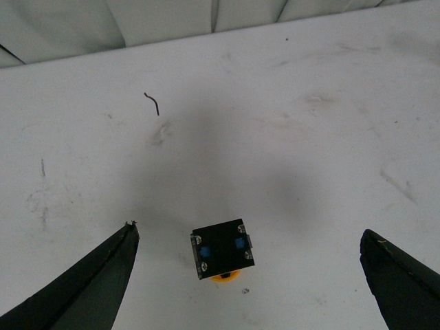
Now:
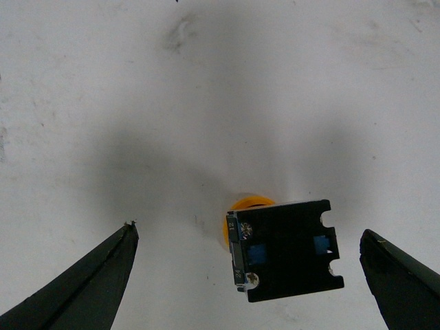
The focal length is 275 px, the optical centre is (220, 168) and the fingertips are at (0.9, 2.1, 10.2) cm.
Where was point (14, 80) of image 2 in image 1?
[54, 175]
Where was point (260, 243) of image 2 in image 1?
[206, 245]
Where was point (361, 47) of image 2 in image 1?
[279, 130]
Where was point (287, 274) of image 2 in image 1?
[222, 261]
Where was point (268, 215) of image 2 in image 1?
[209, 229]
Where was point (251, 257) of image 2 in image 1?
[201, 253]
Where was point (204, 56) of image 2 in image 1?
[178, 147]
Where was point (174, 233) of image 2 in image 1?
[165, 267]
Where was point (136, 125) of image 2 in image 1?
[135, 196]
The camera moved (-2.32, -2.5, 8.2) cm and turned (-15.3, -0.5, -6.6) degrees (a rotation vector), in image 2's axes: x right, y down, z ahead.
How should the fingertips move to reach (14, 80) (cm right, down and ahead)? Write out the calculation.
In image 1: (54, 175)
Lens distortion: small
Without the rotation = (54, 175) rotated by (15.3, 0.5, 6.6) degrees = (55, 81)
Shift in x = 55 - 14 = 41 px
Pixels from centre = 55 - 220 = -165 px
Depth = (focal length * move right - pixels from centre * move ahead) / shift = (275 * (-2.32) - (-165) * 8.2) / 41 = (-638 - (-1353)) / 41 = 715 / 41 = 17.4 cm
Right of the camera: about -13.2 cm
Down from the camera: about -5.7 cm
Offset = (right, down, depth) - fingertips = (-13.2, -5.7, 17.4) - (0.9, 2.1, 10.2) = (-14.1, -7.8, 7.2) cm
Between the fingers? no
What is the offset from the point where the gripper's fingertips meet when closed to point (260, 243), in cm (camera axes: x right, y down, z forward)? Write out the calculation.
In image 1: (206, 245)
Lens distortion: small
Without the rotation = (206, 245) rotated by (15.3, 0.5, 6.6) degrees = (205, 168)
Shift in y = 168 - 243 = -75 px
Pixels from centre = 168 - 168 = 0 px
Depth = (focal length * move down - pixels from centre * move ahead) / shift = (275 * (-2.5) - 0 * 8.2) / (-75) = (-687.5 - 0) / (-75) = -687.5 / (-75) = 9.2 cm
Right of the camera = (x - centre x) * depth / focal length = (260 - 220) * 9.2 / 275 = 1.3 cm
Down from the camera = (y - centre y) * depth / focal length = (243 - 168) * 9.2 / 275 = 2.5 cm
Offset = (right, down, depth) - fingertips = (1.3, 2.5, 9.2) - (0.9, 2.1, 10.2) = (0.4, 0.4, -1.0) cm
Between the fingers? yes
